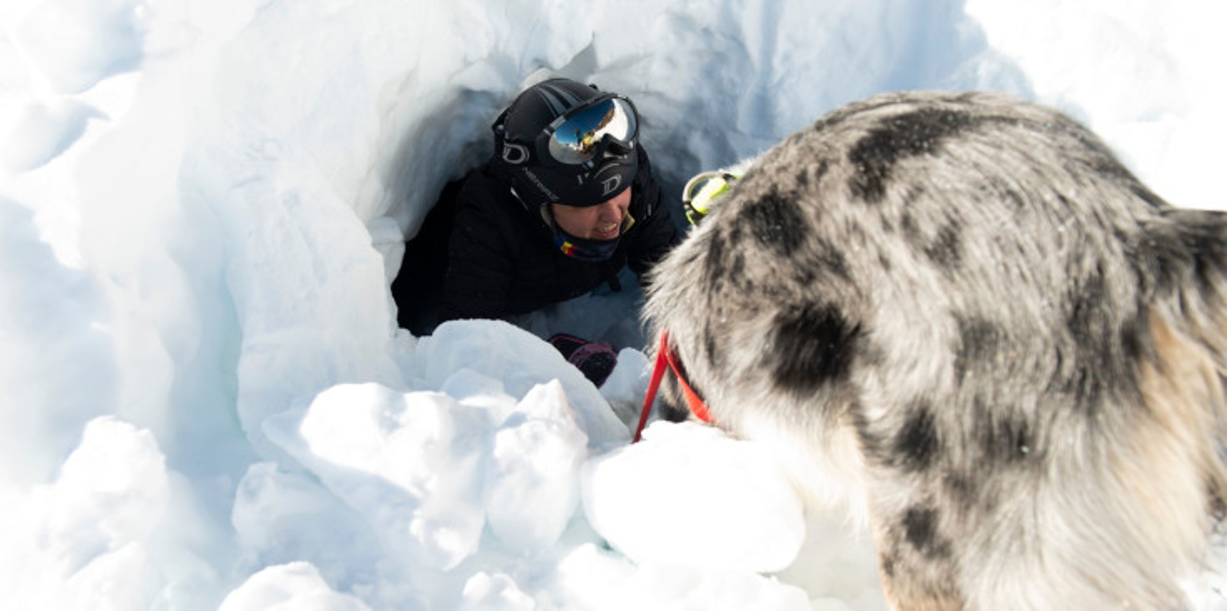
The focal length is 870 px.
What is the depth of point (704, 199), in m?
2.258
